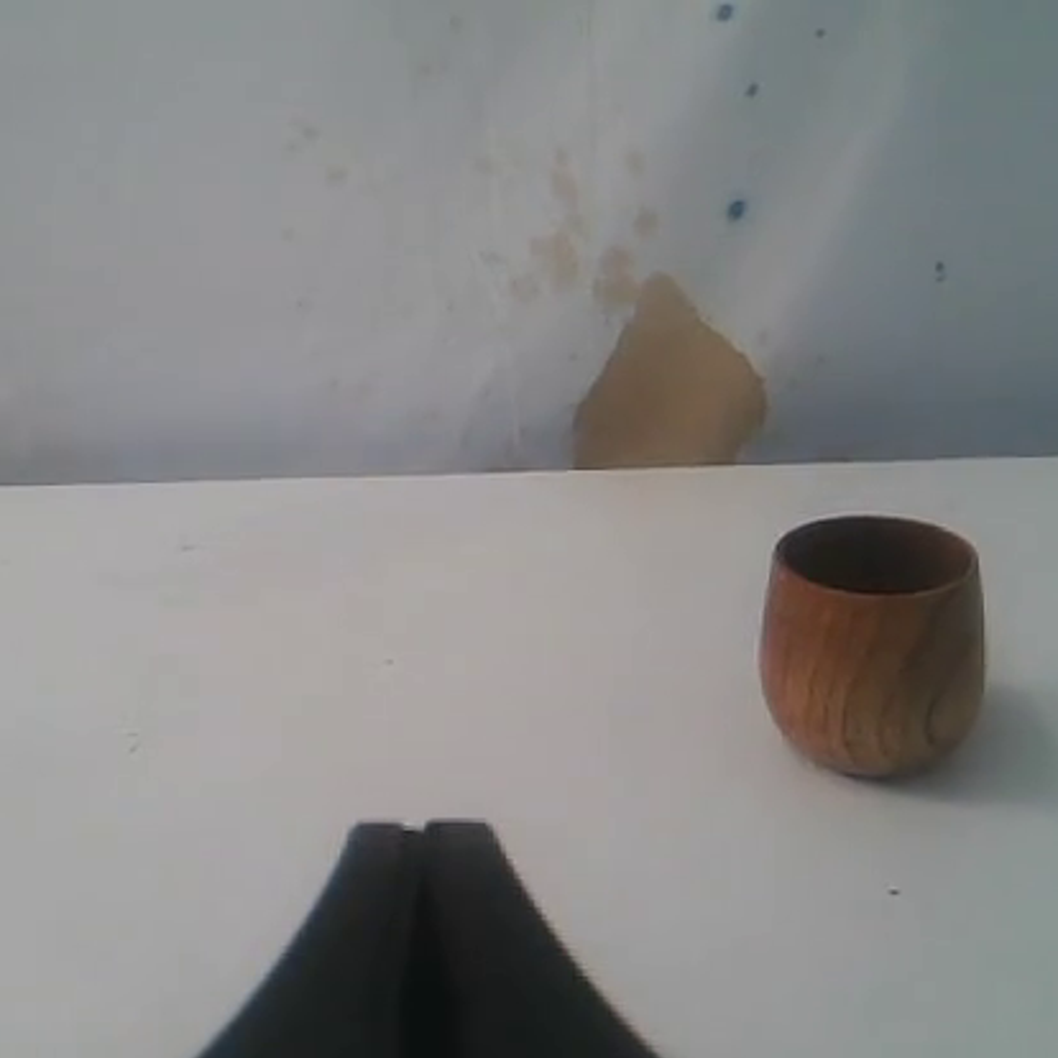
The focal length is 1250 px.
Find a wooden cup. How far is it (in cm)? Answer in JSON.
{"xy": [872, 624], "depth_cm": 41.5}
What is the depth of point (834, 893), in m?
0.401
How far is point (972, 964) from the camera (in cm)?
36.8
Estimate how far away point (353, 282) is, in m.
0.758
